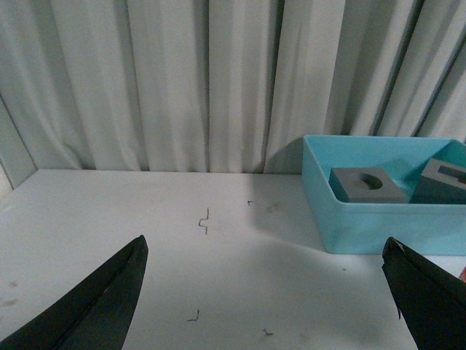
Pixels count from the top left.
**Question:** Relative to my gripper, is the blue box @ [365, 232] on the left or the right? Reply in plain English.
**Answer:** It's right for the blue box @ [365, 232].

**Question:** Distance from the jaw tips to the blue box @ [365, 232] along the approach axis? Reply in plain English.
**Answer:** Roughly 24.3 cm.

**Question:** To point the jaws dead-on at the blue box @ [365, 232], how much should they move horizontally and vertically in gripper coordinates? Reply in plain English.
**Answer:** It's 18.1 cm to the right and 20.4 cm down in the gripper's frame.

